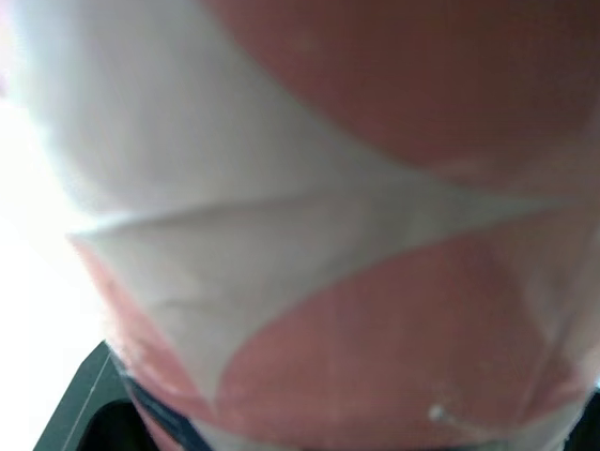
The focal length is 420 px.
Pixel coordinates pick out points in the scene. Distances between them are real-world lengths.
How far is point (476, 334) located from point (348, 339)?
23 mm

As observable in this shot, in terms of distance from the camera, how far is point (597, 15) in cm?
6.5

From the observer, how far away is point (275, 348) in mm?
87

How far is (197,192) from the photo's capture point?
0.201 feet

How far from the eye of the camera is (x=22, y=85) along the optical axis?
0.069 m

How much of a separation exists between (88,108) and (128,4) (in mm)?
17

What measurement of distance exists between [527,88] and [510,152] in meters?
0.010

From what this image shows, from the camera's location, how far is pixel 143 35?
61 mm

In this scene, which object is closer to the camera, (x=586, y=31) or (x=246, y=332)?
(x=586, y=31)

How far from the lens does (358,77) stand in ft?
0.197

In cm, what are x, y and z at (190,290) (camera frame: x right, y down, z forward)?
(-2.2, 1.3, 8.4)

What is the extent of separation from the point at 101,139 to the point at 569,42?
7.4 cm

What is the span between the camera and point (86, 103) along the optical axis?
6.5 cm

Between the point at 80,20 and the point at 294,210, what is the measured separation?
0.042 m

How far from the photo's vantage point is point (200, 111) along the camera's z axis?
0.061 meters

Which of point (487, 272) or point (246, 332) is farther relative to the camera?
point (246, 332)

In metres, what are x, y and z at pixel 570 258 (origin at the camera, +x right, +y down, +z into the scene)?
(0.067, 0.008, 0.103)

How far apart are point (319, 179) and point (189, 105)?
0.022 metres

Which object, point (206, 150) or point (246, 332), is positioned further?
point (246, 332)

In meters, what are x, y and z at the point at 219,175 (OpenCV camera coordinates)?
(-0.011, -0.007, 0.060)

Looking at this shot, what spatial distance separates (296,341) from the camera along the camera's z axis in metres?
0.085
